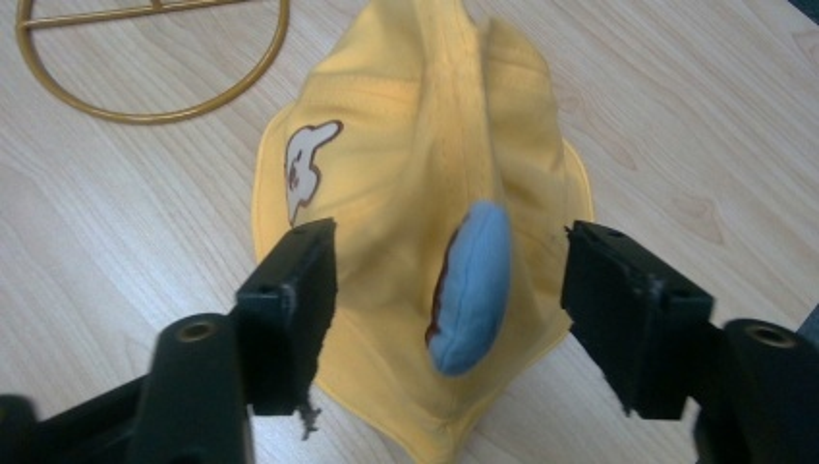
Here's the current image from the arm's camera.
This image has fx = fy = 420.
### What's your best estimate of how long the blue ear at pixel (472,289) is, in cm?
It measures roughly 3.7 centimetres.

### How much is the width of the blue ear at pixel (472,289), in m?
About 0.015 metres.

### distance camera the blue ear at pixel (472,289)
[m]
I'd say 0.101 metres.

